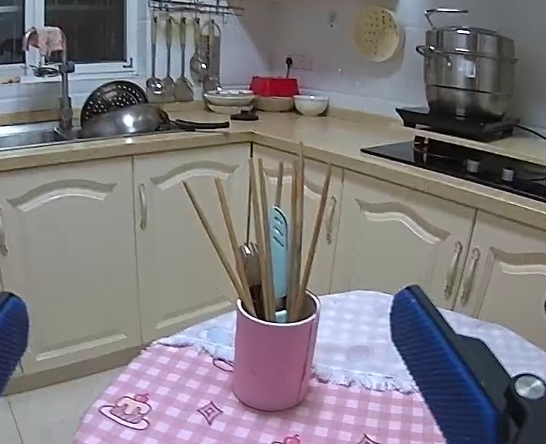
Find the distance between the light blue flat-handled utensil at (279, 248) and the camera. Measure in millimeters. 462
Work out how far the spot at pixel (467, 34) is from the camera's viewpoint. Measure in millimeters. 1045
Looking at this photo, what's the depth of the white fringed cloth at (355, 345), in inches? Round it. 21
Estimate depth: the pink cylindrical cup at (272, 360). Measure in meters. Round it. 0.40
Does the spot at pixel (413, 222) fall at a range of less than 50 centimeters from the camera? no
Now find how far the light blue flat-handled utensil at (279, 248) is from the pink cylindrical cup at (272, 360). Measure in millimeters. 117
